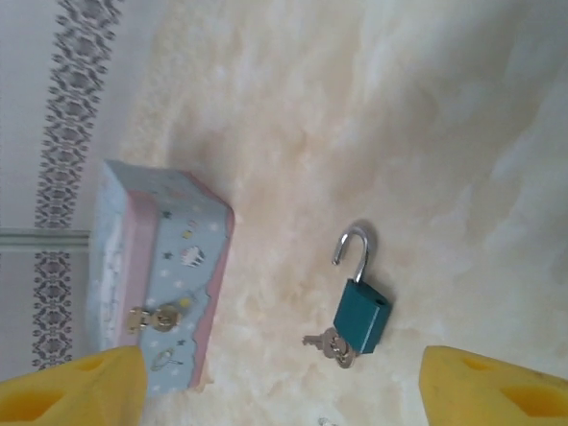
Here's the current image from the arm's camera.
Prompt: Find the depth of the key located at (327, 347). Report lengths in metres. Answer in a sentence.
Response: The camera is 0.193 metres from the key located at (327, 347).

Prompt: Tell me the distance from the viewpoint to the tin located at (156, 267). Report lengths in metres. Answer in a sentence.
Response: The tin located at (156, 267) sits about 0.260 metres away.

Prompt: Relative to the camera, is the table located at (473, 132) farther off than the padlock located at (362, 315)? (yes/no)
Response: No.

Prompt: Could you figure out which of pixel (456, 160) and pixel (253, 18) is farther away? Tell me briefly.
Response: Looks like pixel (253, 18).

